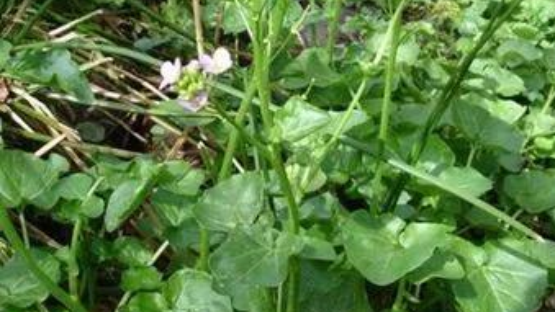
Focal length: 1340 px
- Depth of the slender stem @ <390, 71> from the viewer?
(1) 70.1 centimeters
(2) 30.3 centimeters
(3) 19.9 centimeters
(4) 46.0 centimeters
- 1
- Quick check: width of the green leaf @ <388, 245>?
(1) 2.7 centimeters
(2) 0.9 centimeters
(3) 4.8 centimeters
(4) 1.6 centimeters
- 3
- what's the real distance the slender stem @ <390, 71> to the green leaf @ <388, 245>
(1) 9.0 centimeters
(2) 5.4 centimeters
- 1
